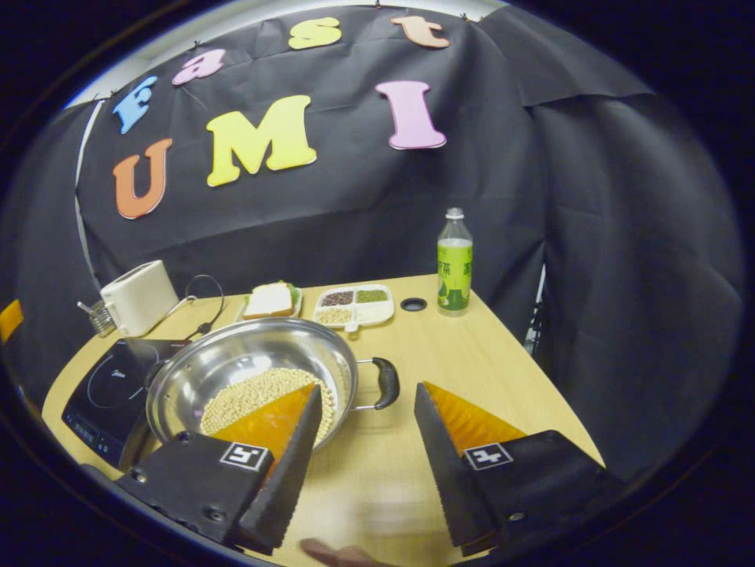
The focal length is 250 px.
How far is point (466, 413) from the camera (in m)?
0.10
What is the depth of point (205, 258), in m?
0.72
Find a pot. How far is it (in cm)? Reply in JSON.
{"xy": [257, 345], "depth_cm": 35.3}
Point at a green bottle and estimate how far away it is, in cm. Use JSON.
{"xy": [456, 239], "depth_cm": 39.1}
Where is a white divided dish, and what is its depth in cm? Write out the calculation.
Location: (348, 316)
Endpoints: (314, 313), (394, 304)
Span in pixels = √((394 − 314)² + (313 − 304)²) = 81 px
Real span ≈ 16.3 cm
Distance from the camera = focal length × real span / span in pixels = 250 × 16.3 / 81 = 50.3 cm
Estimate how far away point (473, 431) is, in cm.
8.3
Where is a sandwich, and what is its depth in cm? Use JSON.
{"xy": [271, 302], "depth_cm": 53.0}
